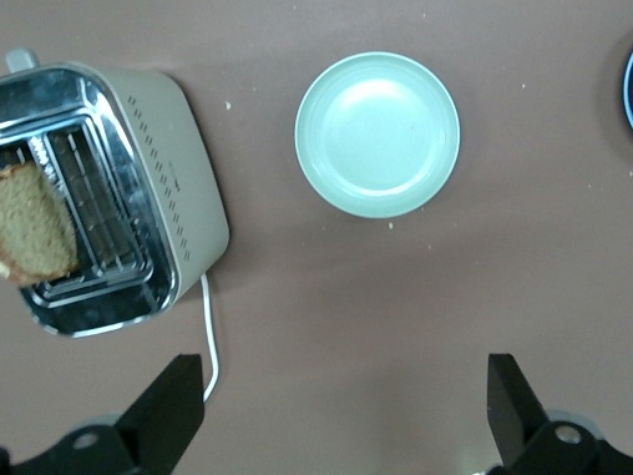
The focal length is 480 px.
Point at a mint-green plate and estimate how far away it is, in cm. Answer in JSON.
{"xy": [378, 122], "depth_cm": 59.6}
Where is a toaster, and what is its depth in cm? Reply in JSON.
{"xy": [112, 137], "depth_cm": 42.5}
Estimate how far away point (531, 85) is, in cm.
59.5
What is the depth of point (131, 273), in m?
0.448
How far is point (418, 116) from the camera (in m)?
0.593
